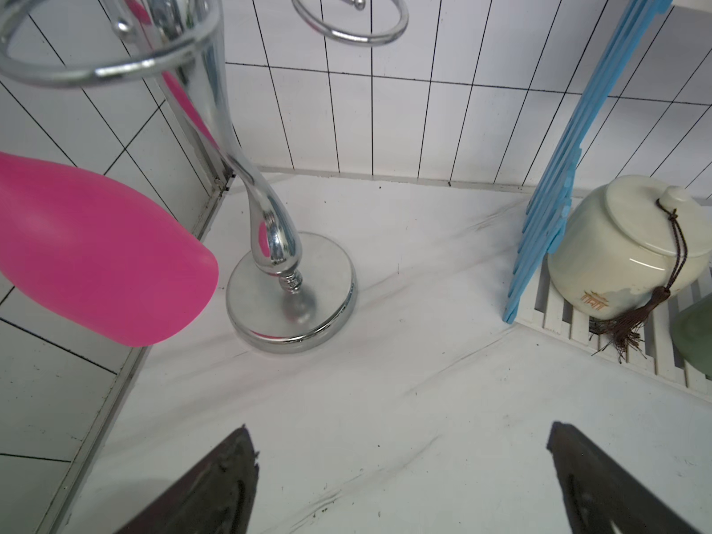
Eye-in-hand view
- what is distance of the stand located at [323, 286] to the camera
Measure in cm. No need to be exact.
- About 35 cm.
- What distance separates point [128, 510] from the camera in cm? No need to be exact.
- About 27 cm.
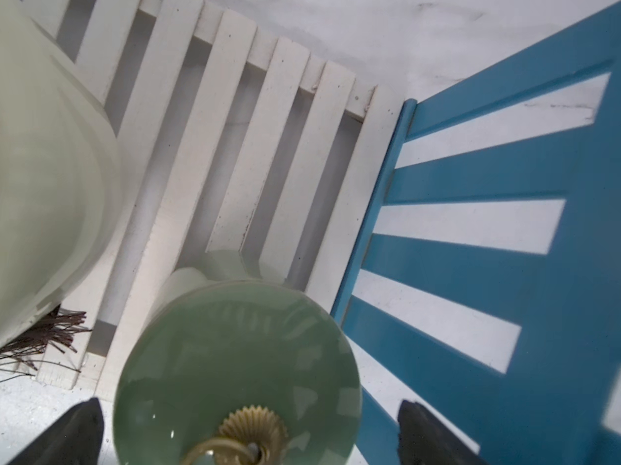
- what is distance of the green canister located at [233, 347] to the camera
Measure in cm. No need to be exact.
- About 9 cm.
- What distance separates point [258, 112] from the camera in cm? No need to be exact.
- About 19 cm.
